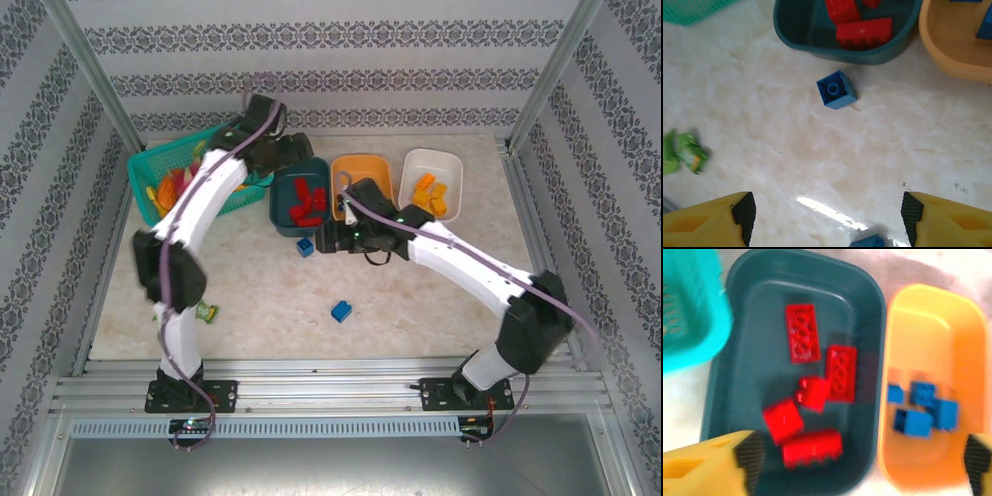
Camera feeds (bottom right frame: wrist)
Along the gripper's forward direction, how far do the fingertips have left to the dark teal tub at (761,323) (millimeters)? Answer: 208 millimeters.
Still short of the orange tub at (937,342) after the jaws advance 400 millimeters straight ahead? (Y/N) Answer: N.
Would you say the dark teal tub at (761,323) is left or right of the gripper? Answer: Left.
which way to nudge the arm for the orange tub at (937,342), left or right Answer: Right.
